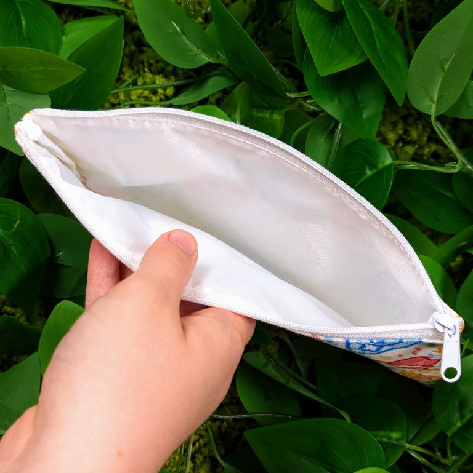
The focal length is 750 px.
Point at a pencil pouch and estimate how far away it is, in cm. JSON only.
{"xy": [249, 228], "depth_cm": 36.3}
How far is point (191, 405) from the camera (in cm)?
28.6
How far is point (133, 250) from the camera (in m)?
0.326
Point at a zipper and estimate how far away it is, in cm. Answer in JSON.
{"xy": [319, 173], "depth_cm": 32.0}
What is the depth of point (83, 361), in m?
0.263
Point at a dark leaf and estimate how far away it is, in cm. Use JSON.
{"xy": [96, 71], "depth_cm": 37.3}
